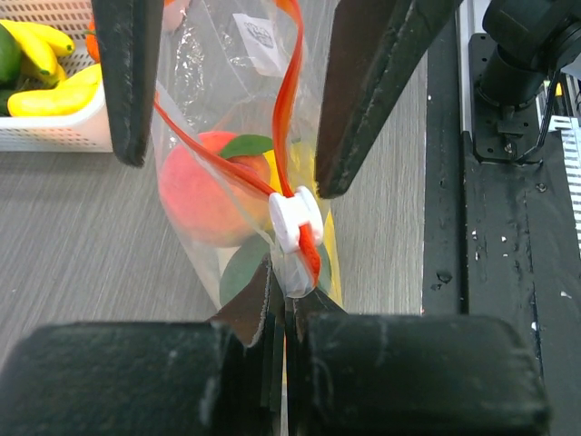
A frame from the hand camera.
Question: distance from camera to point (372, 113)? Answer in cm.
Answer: about 8.2 centimeters

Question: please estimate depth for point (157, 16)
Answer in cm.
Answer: about 7.7 centimeters

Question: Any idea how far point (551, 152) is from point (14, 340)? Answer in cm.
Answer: about 61.4 centimeters

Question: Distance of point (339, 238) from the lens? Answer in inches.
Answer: about 15.0 inches

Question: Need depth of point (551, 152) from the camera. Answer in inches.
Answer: about 15.5 inches

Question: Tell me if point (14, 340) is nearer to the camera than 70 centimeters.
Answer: yes

